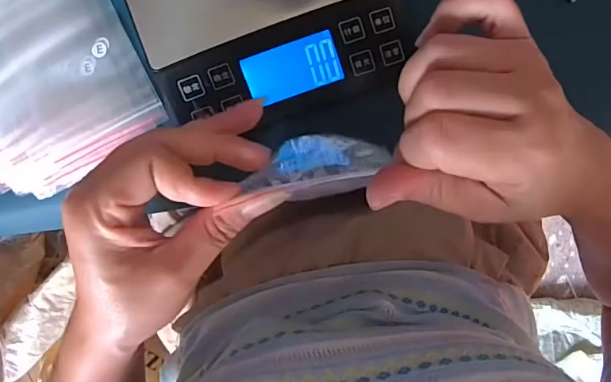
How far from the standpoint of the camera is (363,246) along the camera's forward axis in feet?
1.137

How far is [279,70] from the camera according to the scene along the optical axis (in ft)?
0.972

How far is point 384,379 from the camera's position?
0.765ft

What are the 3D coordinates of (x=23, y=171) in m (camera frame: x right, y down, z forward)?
(-0.199, -0.011, 0.305)

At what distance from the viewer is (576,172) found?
7.48 inches

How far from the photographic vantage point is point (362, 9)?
28.2 cm

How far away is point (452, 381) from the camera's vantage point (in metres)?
0.226

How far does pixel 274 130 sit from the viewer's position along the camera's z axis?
31.9cm

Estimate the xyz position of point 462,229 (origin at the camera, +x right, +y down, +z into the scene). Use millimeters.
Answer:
(119, 30, 358)

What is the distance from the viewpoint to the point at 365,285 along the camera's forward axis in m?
0.317

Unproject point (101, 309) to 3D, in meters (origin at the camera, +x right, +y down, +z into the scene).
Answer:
(-0.091, 0.055, 0.203)

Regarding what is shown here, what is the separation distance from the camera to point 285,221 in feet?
1.230
